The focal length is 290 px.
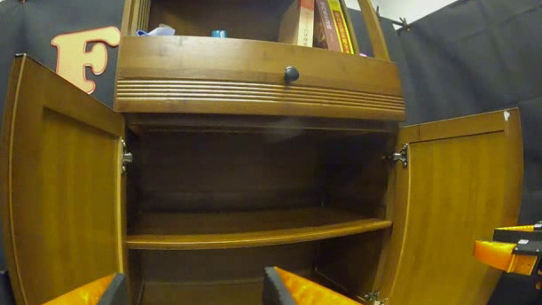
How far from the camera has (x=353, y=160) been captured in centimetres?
73.4

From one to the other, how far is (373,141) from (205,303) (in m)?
0.634

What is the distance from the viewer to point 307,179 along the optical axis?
2.833ft

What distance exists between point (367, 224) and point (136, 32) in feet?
2.214

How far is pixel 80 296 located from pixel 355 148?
708mm

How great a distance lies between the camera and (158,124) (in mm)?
425

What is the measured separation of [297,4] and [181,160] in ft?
2.026

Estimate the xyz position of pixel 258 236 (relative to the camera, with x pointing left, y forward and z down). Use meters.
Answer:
(0.016, 0.486, 0.168)

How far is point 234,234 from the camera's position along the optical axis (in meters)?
0.494

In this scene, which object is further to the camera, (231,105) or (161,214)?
(161,214)

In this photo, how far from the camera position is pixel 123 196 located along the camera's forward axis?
396 millimetres

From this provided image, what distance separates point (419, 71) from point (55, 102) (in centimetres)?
137.0

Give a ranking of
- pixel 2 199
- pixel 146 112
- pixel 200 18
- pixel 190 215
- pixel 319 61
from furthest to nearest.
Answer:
pixel 200 18, pixel 190 215, pixel 319 61, pixel 146 112, pixel 2 199

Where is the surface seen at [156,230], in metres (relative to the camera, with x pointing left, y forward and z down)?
(0.212, 0.494, 0.173)

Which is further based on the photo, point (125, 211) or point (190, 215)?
point (190, 215)

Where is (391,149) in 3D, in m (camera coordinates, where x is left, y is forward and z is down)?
(-0.270, 0.590, -0.006)

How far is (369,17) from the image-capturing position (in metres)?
0.638

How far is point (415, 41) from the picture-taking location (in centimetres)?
121.2

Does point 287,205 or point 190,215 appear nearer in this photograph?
point 190,215

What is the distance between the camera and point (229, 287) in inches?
30.45

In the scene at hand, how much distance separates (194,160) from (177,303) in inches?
18.16

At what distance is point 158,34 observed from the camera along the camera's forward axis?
52.0cm

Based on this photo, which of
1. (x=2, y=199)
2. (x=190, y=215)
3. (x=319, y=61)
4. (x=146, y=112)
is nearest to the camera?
(x=2, y=199)
